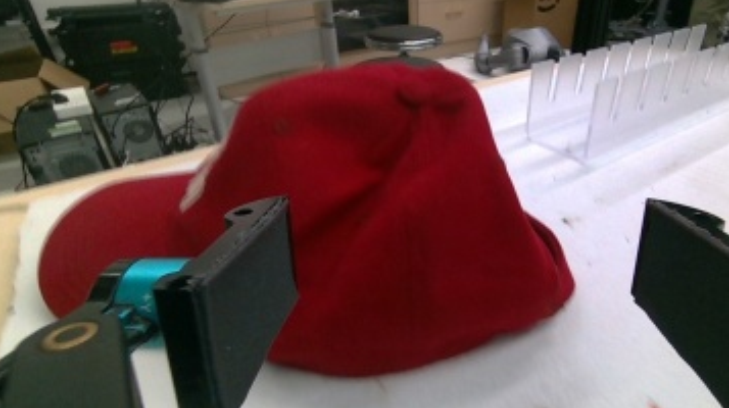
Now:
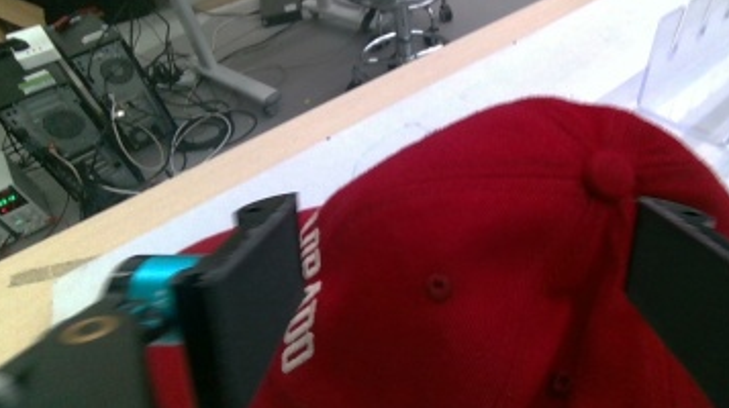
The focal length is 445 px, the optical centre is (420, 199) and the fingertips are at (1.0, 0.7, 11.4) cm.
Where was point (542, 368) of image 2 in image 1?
[352, 192]
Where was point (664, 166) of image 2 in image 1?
[450, 89]
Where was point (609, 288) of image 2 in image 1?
[406, 156]
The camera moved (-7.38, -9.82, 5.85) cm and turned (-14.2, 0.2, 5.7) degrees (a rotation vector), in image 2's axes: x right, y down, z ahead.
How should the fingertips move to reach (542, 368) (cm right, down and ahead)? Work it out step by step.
Match in image 1: (352, 192)
Lens distortion: small
Without the rotation = (352, 192) rotated by (14.2, -0.2, -5.7) degrees = (342, 86)
Shift in y = 86 - 368 = -282 px
Pixels from centre = 86 - 199 = -113 px
Depth = (focal length × move down - pixels from centre × move ahead) / shift = (445 × (-9.82) - (-113) × 5.85) / (-282) = (-4369.9 - (-661.05)) / (-282) = -3708.85 / (-282) = 13.2 cm
Right of the camera = (x - centre x) × depth / focal length = (542 - 420) × 13.2 / 445 = 3.6 cm
Down from the camera = (y - centre y) × depth / focal length = (368 - 199) × 13.2 / 445 = 5.0 cm
Offset = (right, down, depth) - fingertips = (3.6, 5.0, 13.2) - (1.0, 0.7, 11.4) = (2.6, 4.3, 1.8) cm
Between the fingers? no
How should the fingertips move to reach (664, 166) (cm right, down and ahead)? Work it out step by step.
Match in image 1: (450, 89)
Lens distortion: small
Without the rotation = (450, 89) rotated by (14.2, -0.2, -5.7) degrees = (433, -41)
Shift in x = 433 - 664 = -231 px
Pixels from centre = 433 - 420 = 13 px
Depth = (focal length × move right - pixels from centre × move ahead) / shift = (445 × (-7.38) - 13 × 5.85) / (-231) = (-3284.1 - 76.05) / (-231) = -3360.15 / (-231) = 14.5 cm
Right of the camera = (x - centre x) × depth / focal length = (664 - 420) × 14.5 / 445 = 8.0 cm
Down from the camera = (y - centre y) × depth / focal length = (166 - 199) × 14.5 / 445 = -1.1 cm
Offset = (right, down, depth) - fingertips = (8.0, -1.1, 14.5) - (1.0, 0.7, 11.4) = (7.0, -1.8, 3.1) cm
Between the fingers? no
